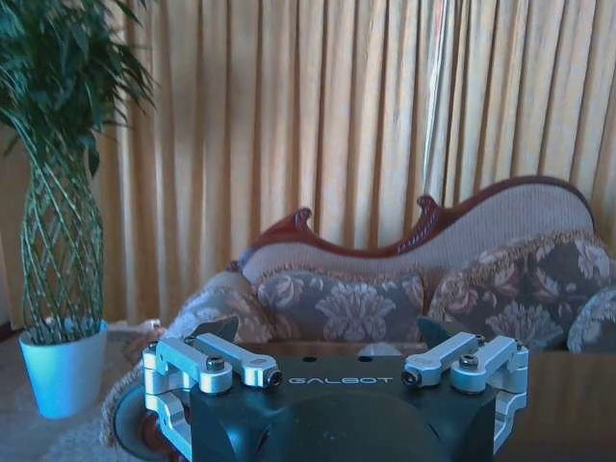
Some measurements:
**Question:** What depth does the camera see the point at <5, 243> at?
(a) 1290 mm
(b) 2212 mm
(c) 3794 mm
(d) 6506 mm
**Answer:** (b)

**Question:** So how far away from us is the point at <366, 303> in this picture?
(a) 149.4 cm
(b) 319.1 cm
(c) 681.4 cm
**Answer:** (a)

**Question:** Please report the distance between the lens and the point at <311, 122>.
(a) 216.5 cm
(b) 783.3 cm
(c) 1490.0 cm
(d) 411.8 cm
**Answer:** (a)

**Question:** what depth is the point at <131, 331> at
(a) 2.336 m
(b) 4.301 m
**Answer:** (a)

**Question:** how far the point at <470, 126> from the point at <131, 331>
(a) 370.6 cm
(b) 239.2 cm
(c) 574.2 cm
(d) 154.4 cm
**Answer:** (b)

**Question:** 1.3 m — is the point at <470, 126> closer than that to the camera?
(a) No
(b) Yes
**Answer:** (a)

